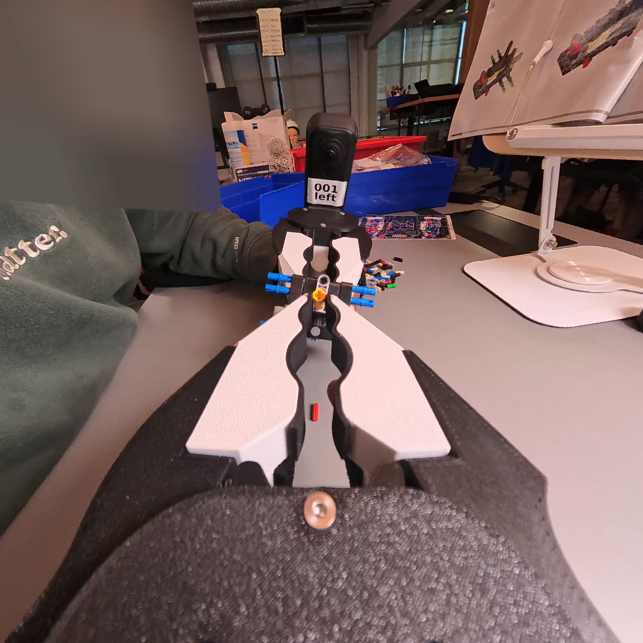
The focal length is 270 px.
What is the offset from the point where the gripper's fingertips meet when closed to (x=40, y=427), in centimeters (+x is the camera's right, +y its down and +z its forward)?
(-20.8, 9.3, 4.7)

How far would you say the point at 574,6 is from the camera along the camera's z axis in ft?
0.898

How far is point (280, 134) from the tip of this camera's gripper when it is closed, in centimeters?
129.5

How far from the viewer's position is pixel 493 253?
1.431ft

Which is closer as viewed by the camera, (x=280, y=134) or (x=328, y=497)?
(x=328, y=497)

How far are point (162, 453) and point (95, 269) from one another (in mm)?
304

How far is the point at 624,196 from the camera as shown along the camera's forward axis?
1.332m

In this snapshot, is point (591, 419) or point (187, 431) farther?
point (591, 419)

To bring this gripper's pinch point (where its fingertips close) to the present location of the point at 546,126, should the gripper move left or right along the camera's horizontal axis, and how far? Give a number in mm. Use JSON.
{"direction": "right", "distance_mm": 235}

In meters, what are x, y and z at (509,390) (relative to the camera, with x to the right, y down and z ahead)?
(0.153, 0.056, 0.220)

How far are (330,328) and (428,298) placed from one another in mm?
255

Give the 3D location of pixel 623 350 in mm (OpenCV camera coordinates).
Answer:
(272, 26, 243)

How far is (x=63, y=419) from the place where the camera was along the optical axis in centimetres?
21.7

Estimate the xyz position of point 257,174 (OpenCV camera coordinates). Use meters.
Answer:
(-0.252, -0.581, 1.066)

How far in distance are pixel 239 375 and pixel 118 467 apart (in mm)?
35

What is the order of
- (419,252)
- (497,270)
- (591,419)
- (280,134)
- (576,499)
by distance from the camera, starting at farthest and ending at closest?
(280,134), (419,252), (497,270), (591,419), (576,499)

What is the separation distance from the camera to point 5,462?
0.178m

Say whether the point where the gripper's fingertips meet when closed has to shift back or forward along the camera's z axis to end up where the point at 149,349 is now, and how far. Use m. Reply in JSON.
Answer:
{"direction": "forward", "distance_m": 0.162}

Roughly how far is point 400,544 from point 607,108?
38.3 cm

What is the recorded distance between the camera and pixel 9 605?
0.142m

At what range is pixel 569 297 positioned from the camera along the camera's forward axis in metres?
0.312

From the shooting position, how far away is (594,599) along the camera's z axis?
123mm

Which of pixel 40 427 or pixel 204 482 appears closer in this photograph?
pixel 204 482

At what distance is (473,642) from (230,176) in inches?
61.26

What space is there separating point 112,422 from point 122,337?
0.112 m

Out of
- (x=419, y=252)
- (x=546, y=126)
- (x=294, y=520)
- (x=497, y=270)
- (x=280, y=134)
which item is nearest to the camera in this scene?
(x=294, y=520)

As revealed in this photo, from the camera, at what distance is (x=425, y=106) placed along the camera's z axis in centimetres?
288.6
